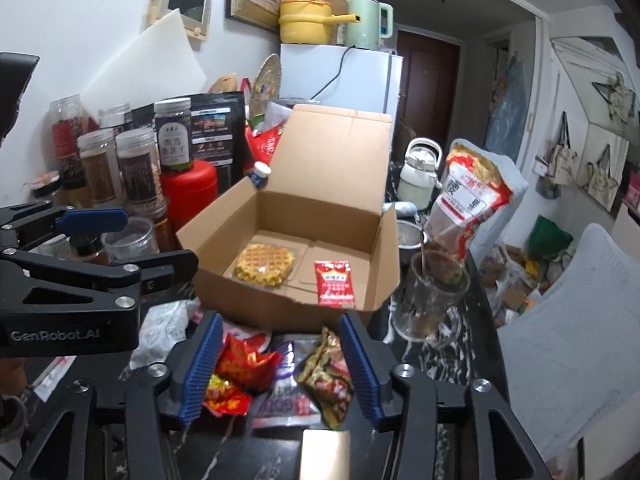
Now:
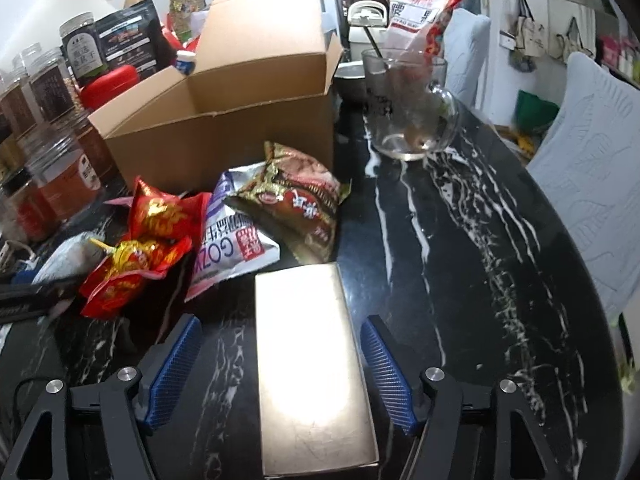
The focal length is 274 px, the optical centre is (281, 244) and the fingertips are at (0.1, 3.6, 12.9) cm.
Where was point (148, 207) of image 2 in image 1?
[237, 361]
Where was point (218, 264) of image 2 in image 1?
[279, 412]
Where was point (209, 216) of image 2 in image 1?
[278, 379]
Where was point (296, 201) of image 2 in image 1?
[336, 389]
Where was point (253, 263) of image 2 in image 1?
[302, 419]
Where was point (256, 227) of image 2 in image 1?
[310, 399]
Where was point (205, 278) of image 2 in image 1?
[269, 417]
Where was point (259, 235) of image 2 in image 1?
[310, 404]
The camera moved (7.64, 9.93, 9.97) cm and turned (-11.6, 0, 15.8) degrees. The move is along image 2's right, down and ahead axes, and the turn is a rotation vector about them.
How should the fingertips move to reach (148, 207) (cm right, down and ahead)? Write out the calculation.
Match in image 1: (237, 361)
Lens distortion: too large to triangulate
Depth by eye ≈ 17.6 cm
Right of the camera ≈ -9.4 cm
Down from the camera ≈ -2.6 cm
Offset = (right, down, depth) - fingertips = (-9.4, -2.6, 17.6) - (0.1, 3.6, 12.9) = (-9.5, -6.2, 4.7) cm
Between the fingers? no
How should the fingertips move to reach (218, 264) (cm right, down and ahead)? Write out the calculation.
Match in image 1: (279, 412)
Lens distortion: too large to triangulate
Depth by eye ≈ 16.6 cm
Right of the camera = (x - centre x) * depth / focal length = (218 - 281) * 16.6 / 274 = -3.8 cm
Down from the camera = (y - centre y) * depth / focal length = (264 - 244) * 16.6 / 274 = 1.2 cm
Offset = (right, down, depth) - fingertips = (-3.8, 1.2, 16.6) - (0.1, 3.6, 12.9) = (-3.9, -2.4, 3.7) cm
Between the fingers? no
